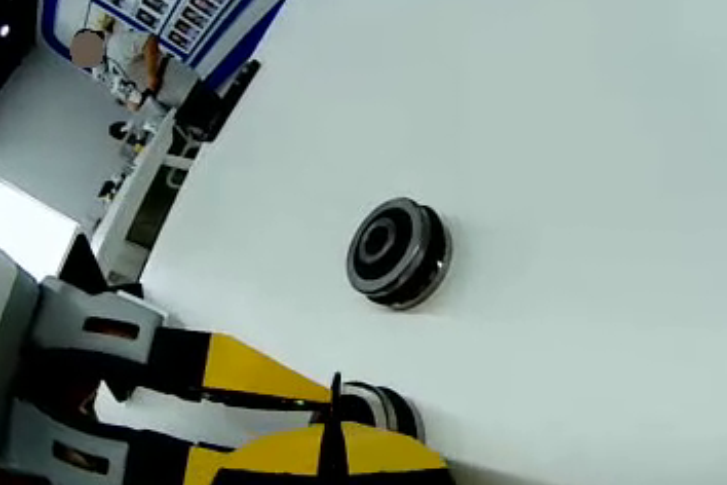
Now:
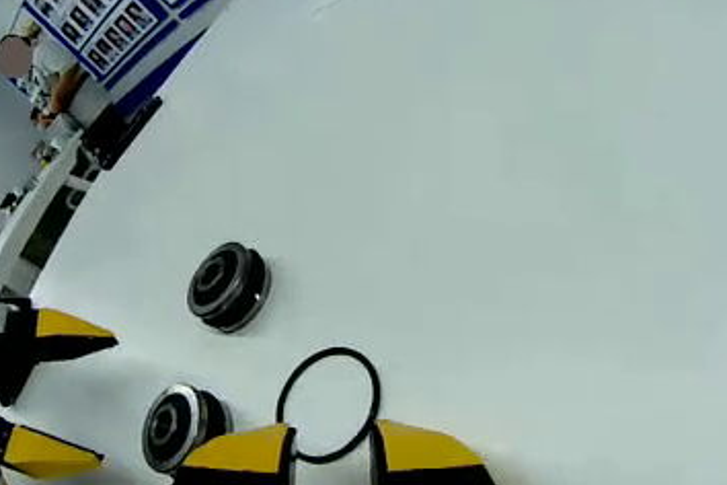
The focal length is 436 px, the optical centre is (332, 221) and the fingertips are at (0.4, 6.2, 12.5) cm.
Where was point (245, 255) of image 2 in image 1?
[420, 214]
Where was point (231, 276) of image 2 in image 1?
[406, 241]
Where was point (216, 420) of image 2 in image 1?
[406, 421]
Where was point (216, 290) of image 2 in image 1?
[389, 260]
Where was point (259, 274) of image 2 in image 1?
[439, 236]
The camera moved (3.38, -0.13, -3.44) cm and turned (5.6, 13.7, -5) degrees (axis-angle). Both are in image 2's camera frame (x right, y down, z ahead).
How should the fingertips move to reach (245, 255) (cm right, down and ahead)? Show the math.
In image 1: (420, 214)
Lens distortion: small
Without the rotation = (420, 214) rotated by (-5.6, -13.7, 5) degrees = (313, 260)
Parallax in x = 313 - 245 = 68 px
Pixels from centre = 313 - 332 = -19 px
Depth = (focal length × move right - pixels from centre × move ahead) / parallax = (436 × 3.38 - (-19) × (-3.44)) / 68 = (1473.68 - 65.36) / 68 = 1408.32 / 68 = 20.7 cm
Right of the camera = (x - centre x) × depth / focal length = (245 - 332) × 20.7 / 436 = -4.1 cm
Down from the camera = (y - centre y) × depth / focal length = (255 - 221) × 20.7 / 436 = 1.6 cm
Offset = (right, down, depth) - fingertips = (-4.1, 1.6, 20.7) - (0.4, 6.2, 12.5) = (-4.5, -4.6, 8.2) cm
Between the fingers? no
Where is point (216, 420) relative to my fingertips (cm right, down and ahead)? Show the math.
In image 1: (406, 421)
Lens distortion: too large to triangulate
Depth by eye ≈ 15.6 cm
Right of the camera ≈ -4.6 cm
Down from the camera ≈ 7.9 cm
Offset = (right, down, depth) - fingertips = (-4.6, 7.9, 15.6) - (0.4, 6.2, 12.5) = (-5.0, 1.7, 3.1) cm
Between the fingers? no
